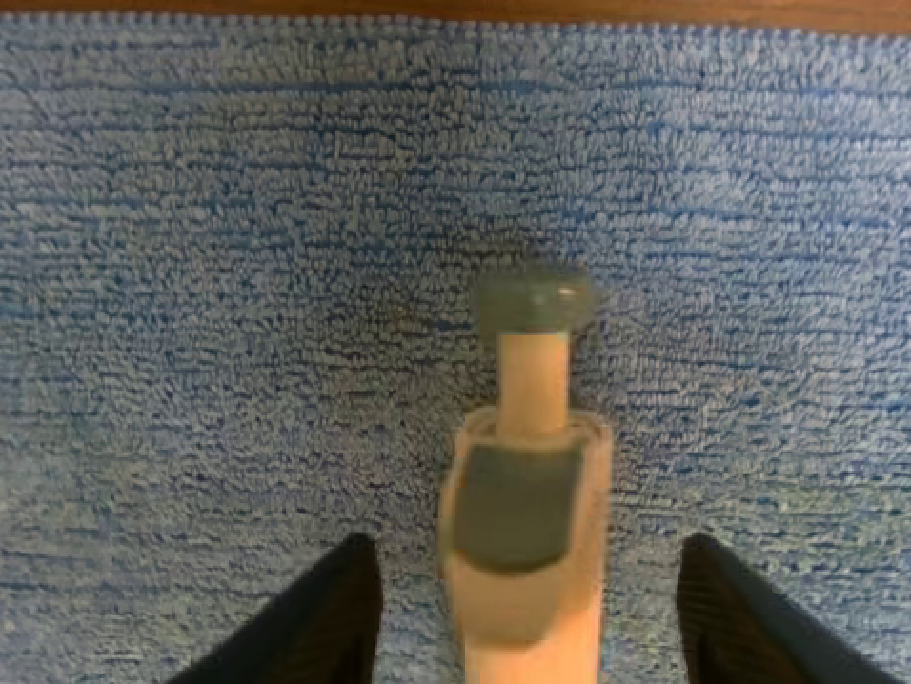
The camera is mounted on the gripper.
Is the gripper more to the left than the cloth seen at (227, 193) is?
no
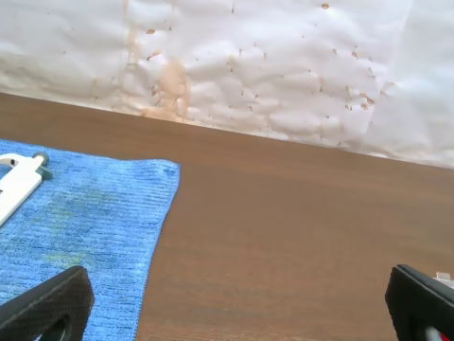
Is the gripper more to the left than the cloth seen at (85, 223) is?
no
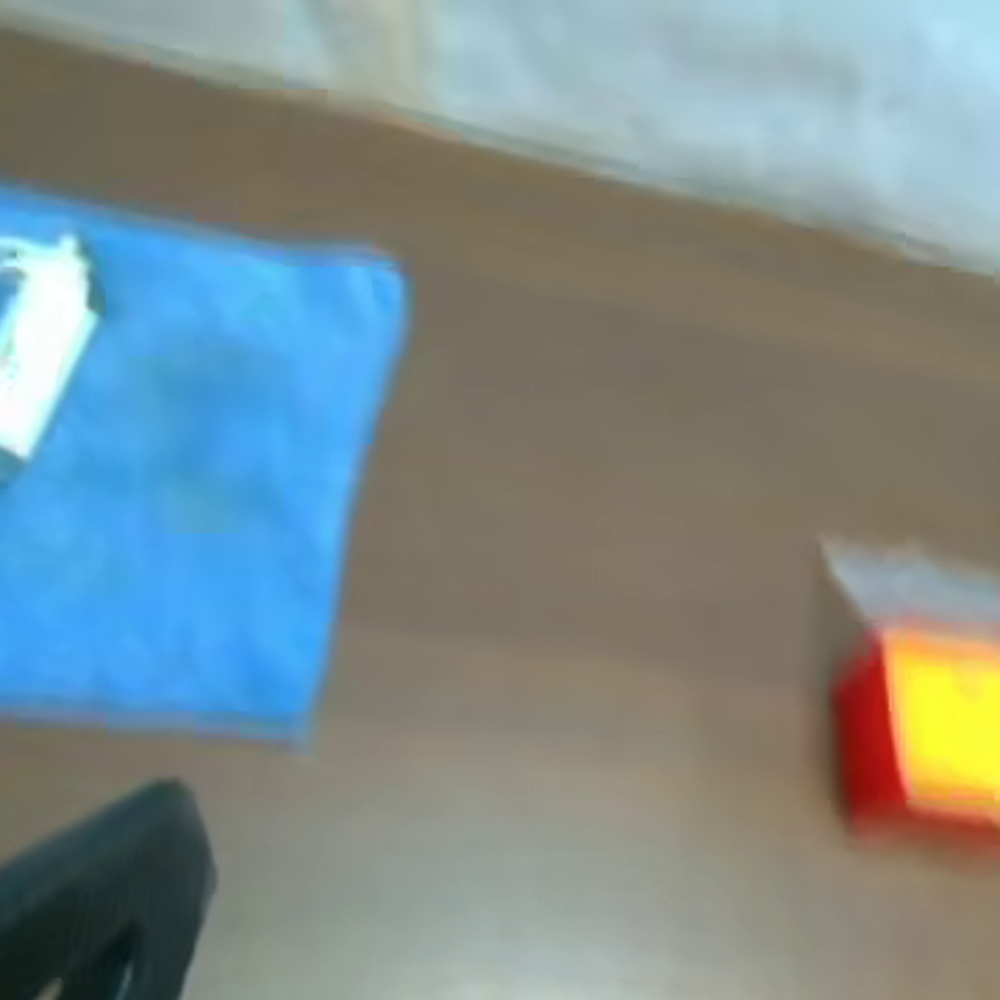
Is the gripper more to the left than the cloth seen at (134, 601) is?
no
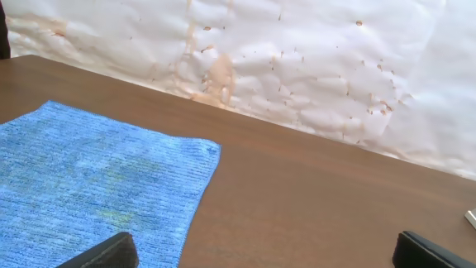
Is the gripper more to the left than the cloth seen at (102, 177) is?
no
